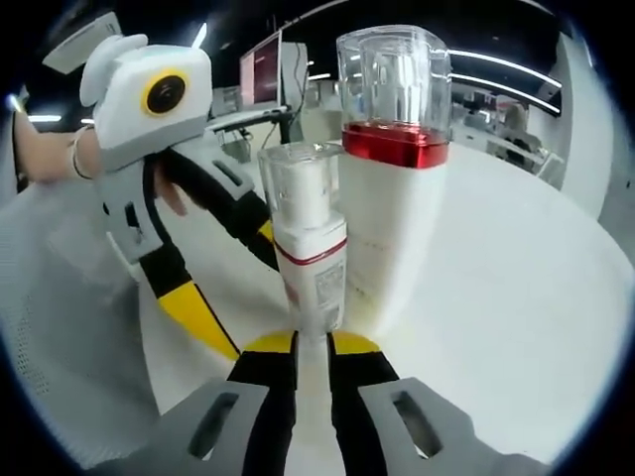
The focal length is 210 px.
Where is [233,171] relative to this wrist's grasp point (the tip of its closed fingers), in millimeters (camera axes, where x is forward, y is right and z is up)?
(1, -65, 101)

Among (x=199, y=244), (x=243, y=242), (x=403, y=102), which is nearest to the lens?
(x=403, y=102)

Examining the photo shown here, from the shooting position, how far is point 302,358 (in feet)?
0.413

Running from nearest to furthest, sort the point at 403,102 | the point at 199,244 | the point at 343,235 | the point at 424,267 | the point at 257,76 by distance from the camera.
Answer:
1. the point at 403,102
2. the point at 343,235
3. the point at 424,267
4. the point at 199,244
5. the point at 257,76

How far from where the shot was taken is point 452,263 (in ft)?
0.596

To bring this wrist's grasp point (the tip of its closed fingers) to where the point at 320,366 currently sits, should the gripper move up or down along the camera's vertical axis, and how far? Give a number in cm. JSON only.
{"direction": "down", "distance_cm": 2.8}

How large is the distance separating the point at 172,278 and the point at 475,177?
1.916 feet

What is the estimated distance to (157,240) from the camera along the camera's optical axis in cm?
8.6

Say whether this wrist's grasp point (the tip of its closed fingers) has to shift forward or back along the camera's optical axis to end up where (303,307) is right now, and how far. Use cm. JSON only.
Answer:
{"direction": "back", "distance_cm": 2.6}

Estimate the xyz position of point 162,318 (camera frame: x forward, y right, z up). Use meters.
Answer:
(0.148, -0.141, -0.075)

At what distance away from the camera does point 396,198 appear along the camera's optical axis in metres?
0.067

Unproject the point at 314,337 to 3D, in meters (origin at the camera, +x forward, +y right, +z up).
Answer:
(0.117, 0.000, -0.059)

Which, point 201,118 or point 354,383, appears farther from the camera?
point 201,118

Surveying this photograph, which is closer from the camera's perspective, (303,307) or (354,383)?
(354,383)

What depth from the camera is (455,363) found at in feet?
0.340

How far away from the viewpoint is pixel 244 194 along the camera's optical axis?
0.415 ft

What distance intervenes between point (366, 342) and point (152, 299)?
0.209 meters

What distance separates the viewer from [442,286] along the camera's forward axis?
0.161 meters

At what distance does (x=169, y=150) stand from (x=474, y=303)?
10.42 inches

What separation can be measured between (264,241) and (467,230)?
25.2 centimetres

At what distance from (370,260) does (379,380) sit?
5.0 cm

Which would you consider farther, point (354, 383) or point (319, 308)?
point (319, 308)

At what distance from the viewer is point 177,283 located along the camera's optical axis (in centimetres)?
8.4

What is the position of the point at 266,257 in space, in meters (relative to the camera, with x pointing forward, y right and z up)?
(0.130, -0.030, -0.012)

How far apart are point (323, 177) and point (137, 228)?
0.097 m

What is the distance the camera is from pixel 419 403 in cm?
4.4

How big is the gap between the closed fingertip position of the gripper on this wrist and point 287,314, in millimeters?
42
